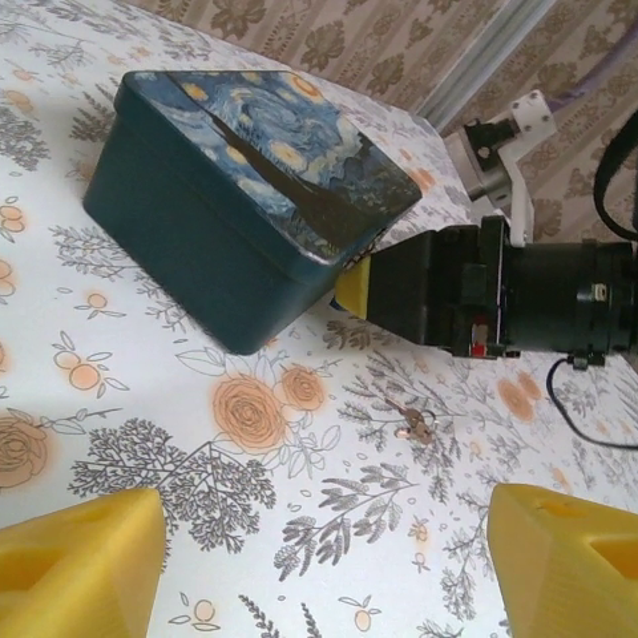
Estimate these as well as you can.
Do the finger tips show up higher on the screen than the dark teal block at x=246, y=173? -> no
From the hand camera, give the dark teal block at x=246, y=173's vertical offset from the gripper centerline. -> up: 2.7 centimeters
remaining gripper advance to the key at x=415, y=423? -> 19.9 centimeters
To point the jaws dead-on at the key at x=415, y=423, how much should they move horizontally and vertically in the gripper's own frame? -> right: 6.2 centimeters, down: 13.2 centimeters
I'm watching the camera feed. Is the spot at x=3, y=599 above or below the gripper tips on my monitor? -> below
